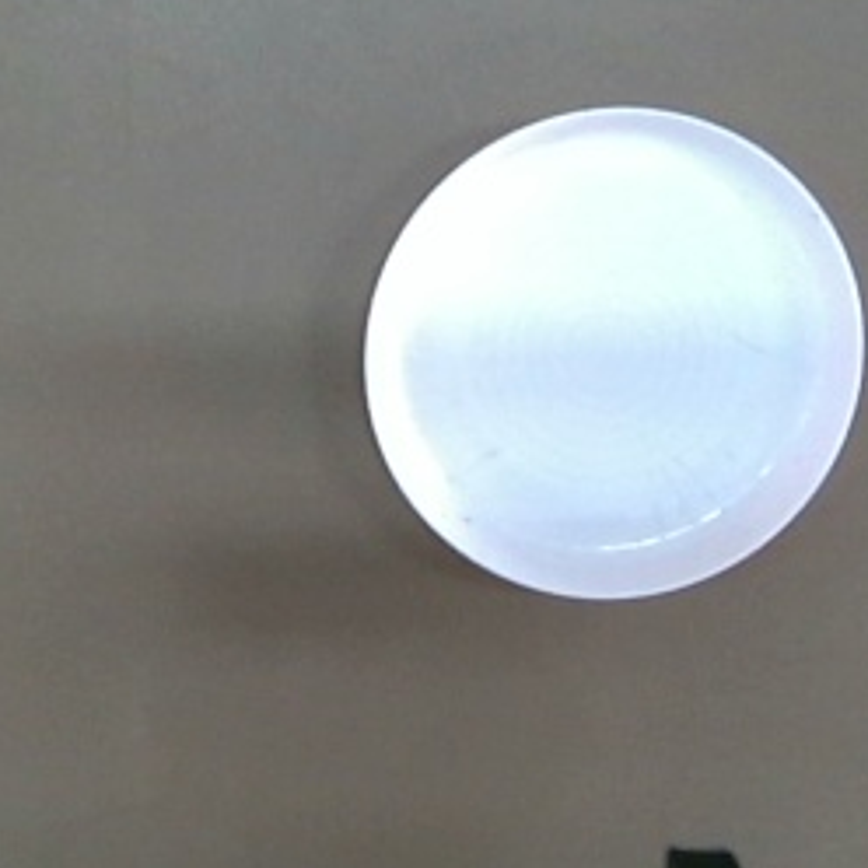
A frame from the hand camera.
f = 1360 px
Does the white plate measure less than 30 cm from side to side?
Yes.
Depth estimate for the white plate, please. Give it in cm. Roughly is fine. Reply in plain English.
Roughly 51 cm.
